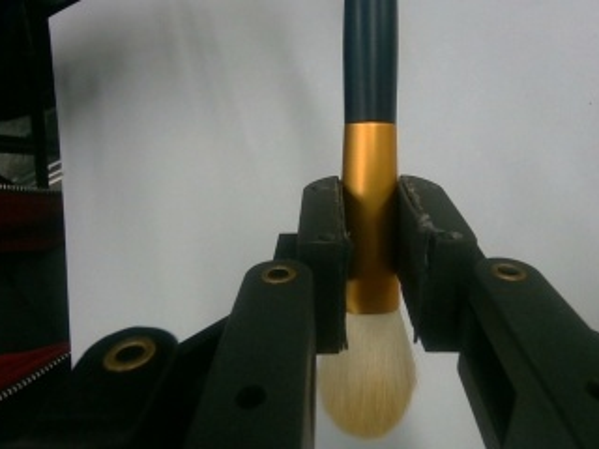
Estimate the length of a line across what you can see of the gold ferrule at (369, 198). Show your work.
Real size ≈ 4.3 cm
Endpoints: (369, 122), (371, 313)
Size in pixels = √((371 - 369)² + (313 - 122)²) = 191 px
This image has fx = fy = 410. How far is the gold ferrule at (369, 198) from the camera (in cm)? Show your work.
Distance = focal length · real size / size in pixels = 410 · 4.3 / 191 = 9.2 cm
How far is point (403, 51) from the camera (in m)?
0.28
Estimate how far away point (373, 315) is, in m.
0.09
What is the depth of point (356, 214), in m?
0.09
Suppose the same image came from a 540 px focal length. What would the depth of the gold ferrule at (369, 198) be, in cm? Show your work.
Distance = focal length · real size / size in pixels = 540 · 4.3 / 191 = 12.2 cm
